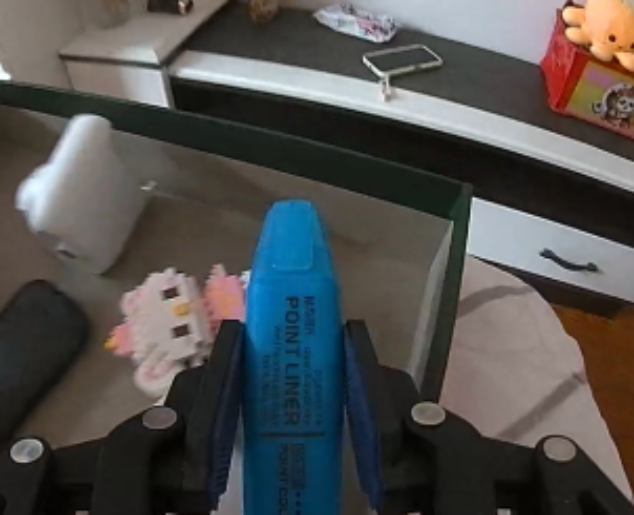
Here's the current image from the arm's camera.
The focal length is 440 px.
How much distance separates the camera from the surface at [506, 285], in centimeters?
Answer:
20.1 centimeters
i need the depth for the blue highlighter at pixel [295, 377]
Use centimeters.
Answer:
9.8 centimeters
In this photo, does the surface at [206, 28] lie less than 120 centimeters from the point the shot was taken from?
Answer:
Yes
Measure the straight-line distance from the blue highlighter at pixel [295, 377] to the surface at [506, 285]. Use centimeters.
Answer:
14.2 centimeters
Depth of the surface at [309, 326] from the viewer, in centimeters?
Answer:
10.3 centimeters
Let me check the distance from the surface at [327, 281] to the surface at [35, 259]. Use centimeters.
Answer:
15.6 centimeters
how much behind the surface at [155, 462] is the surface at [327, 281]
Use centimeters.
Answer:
4.3 centimeters
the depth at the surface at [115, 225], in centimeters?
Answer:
17.1 centimeters
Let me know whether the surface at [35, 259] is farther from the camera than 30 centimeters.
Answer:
No
